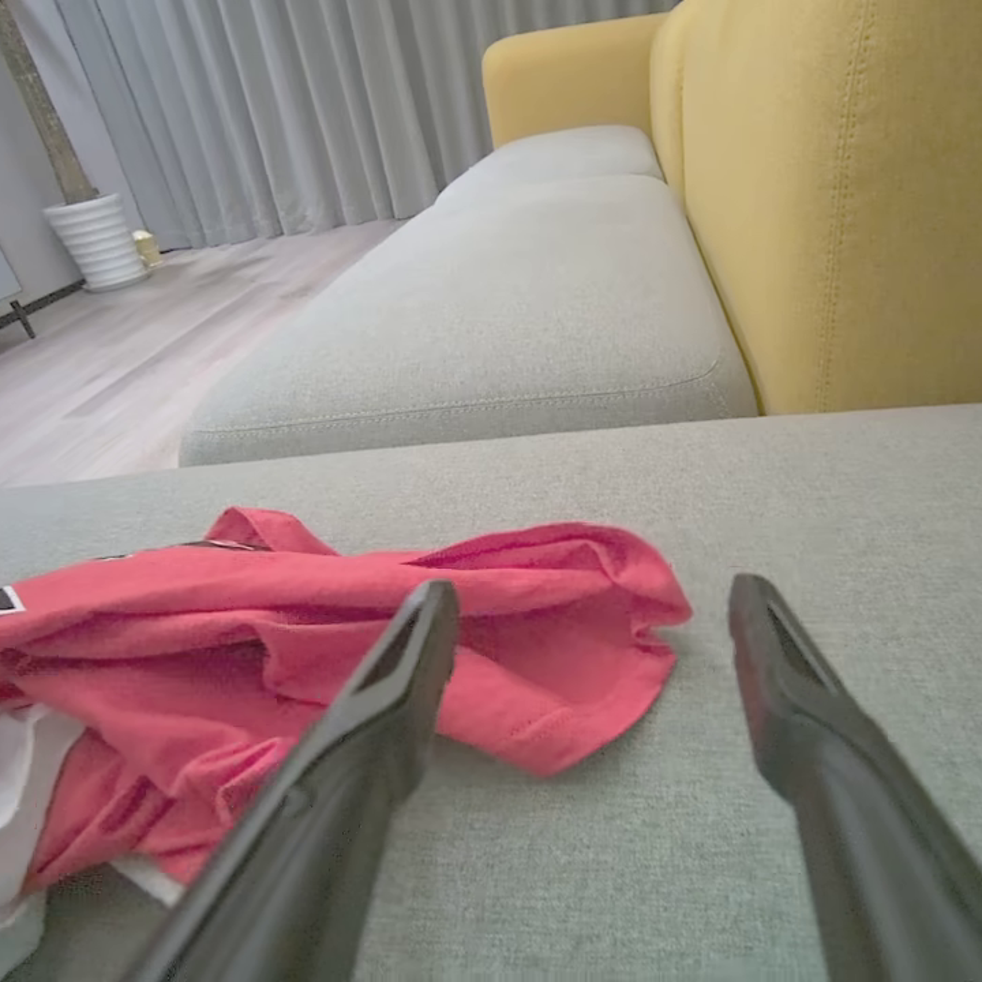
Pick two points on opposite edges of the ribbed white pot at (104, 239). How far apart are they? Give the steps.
Physical size ≈ 28.6 cm
Edges: (69, 253), (132, 230)
Size in pixels = sqrt((132 - 69)^2 + (253 - 230)^2) = 67 px
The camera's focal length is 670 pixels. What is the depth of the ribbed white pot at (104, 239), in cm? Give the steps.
Distance = focal length * physical size / size in pixels = 670 * 28.6 / 67 = 286.0 cm
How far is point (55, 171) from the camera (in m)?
2.824
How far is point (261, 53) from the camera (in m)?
3.144
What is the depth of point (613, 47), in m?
2.338
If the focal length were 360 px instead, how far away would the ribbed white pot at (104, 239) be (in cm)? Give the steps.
Distance = focal length * physical size / size in pixels = 360 * 28.6 / 67 = 153.7 cm
